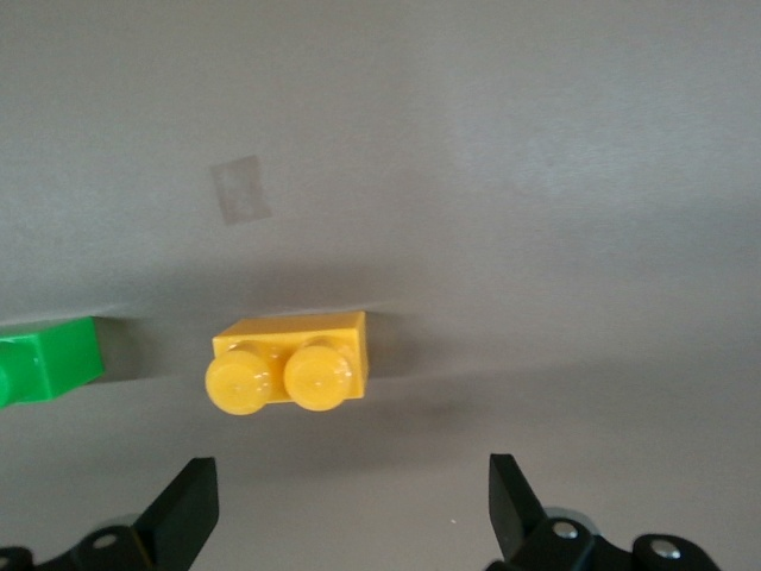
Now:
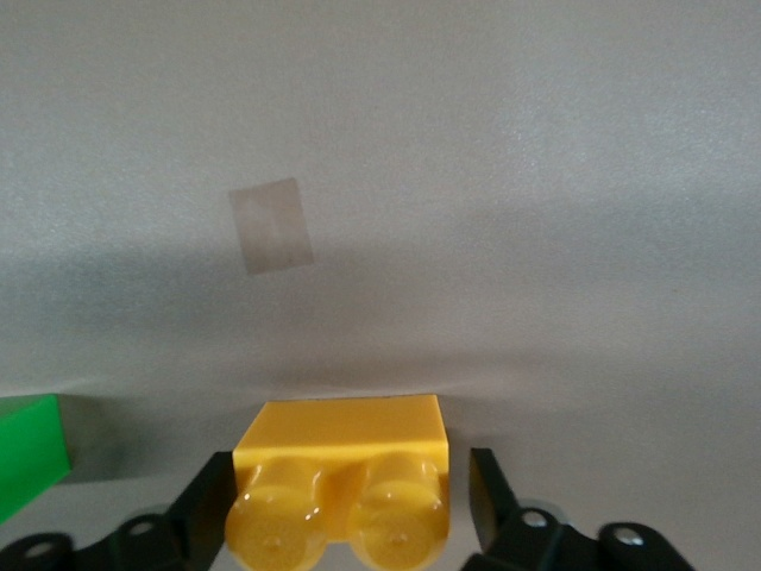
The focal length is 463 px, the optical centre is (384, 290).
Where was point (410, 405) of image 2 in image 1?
[343, 316]
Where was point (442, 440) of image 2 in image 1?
[354, 328]
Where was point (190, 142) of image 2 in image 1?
[182, 131]
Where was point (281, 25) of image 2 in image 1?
[243, 46]
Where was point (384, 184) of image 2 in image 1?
[320, 158]
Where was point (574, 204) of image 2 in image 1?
[459, 168]
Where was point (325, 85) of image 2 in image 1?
[275, 88]
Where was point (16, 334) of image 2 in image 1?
[63, 273]
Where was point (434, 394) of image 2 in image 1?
[363, 310]
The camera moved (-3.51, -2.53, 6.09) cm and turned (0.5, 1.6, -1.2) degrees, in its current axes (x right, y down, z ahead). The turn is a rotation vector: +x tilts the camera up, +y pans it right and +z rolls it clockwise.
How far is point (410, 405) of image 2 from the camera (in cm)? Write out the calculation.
In image 1: (343, 316)
Lens distortion: small
Corrected for the turn = (343, 316) rotated by (-0.5, -1.6, 1.2) degrees = (329, 319)
Disparity in y = 319 - 405 = -86 px
Pixels from centre = 319 - 290 = 29 px
Depth = (focal length * move down - pixels from centre * move ahead) / disparity = (463 * (-2.53) - 29 * 6.09) / (-86) = (-1171.39 - 176.61) / (-86) = -1348 / (-86) = 15.7 cm
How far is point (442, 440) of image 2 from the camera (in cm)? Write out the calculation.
In image 1: (354, 328)
Lens distortion: small
Corrected for the turn = (354, 328) rotated by (-0.5, -1.6, 1.2) degrees = (340, 331)
Disparity in y = 331 - 440 = -109 px
Pixels from centre = 331 - 290 = 41 px
Depth = (focal length * move down - pixels from centre * move ahead) / disparity = (463 * (-2.53) - 41 * 6.09) / (-109) = (-1171.39 - 249.69) / (-109) = -1421.08 / (-109) = 13.0 cm
